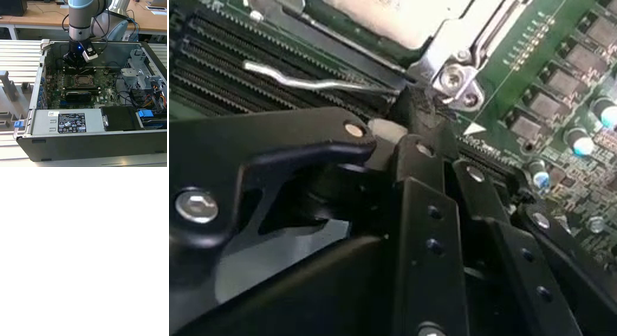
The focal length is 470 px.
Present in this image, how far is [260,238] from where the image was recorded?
99mm

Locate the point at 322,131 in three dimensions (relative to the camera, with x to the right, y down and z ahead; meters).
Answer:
(-0.015, -0.008, 0.102)

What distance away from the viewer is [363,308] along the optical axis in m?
0.07

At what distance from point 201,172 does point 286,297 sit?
25 mm

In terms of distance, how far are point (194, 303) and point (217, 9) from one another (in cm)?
11.6

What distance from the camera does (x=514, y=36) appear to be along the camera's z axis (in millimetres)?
159

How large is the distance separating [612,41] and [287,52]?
0.359 feet

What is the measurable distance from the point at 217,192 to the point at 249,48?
9.9cm

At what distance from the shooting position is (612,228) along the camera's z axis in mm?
208

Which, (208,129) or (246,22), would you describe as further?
(246,22)

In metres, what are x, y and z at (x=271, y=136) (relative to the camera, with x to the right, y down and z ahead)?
(-0.024, -0.006, 0.092)

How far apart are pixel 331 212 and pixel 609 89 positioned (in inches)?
4.66

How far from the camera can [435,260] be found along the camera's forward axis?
7.9 cm

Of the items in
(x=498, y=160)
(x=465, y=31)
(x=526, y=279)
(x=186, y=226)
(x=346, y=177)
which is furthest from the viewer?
(x=498, y=160)

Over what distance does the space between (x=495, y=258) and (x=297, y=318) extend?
0.04 metres

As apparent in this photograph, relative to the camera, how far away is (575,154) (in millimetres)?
177

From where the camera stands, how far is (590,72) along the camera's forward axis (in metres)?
0.17

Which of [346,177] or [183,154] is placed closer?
[183,154]

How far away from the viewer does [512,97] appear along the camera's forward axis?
17.2 centimetres

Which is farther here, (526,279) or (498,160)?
(498,160)

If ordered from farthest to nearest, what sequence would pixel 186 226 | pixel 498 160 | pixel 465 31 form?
pixel 498 160 > pixel 465 31 > pixel 186 226

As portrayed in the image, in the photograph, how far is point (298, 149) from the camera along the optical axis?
0.307 ft

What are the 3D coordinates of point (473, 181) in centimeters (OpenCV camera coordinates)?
(2.0, 0.3, 12.0)
